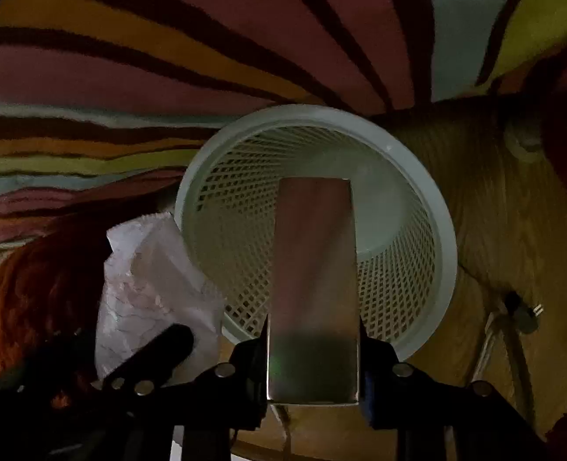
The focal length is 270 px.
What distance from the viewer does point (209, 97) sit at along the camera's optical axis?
0.432 ft

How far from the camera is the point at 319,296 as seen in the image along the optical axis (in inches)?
3.79

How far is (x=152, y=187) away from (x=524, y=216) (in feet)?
1.797

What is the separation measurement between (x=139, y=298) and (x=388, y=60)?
0.178m

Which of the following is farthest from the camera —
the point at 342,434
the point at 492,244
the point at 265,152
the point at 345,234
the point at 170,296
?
the point at 342,434

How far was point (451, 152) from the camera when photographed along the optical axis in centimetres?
33.1

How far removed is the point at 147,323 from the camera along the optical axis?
12.0cm

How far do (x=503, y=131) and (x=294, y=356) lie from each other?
1.393 ft

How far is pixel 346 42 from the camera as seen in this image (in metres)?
0.096

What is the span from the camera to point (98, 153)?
5.79 inches

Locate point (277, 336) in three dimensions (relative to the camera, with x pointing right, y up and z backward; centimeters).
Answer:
(-0.3, -3.7, -8.9)

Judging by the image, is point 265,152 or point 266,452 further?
point 266,452

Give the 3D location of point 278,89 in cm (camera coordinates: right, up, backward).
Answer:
(-0.5, 8.2, -14.2)

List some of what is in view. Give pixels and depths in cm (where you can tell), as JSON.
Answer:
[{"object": "pale green mesh wastebasket", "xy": [445, 236]}, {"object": "packet", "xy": [151, 280], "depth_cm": 12.5}, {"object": "thin cable", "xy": [484, 352]}]

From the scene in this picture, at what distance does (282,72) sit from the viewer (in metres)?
0.120

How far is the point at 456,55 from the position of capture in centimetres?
10.0

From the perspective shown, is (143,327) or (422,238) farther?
(422,238)

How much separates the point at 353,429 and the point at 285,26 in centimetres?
79.4
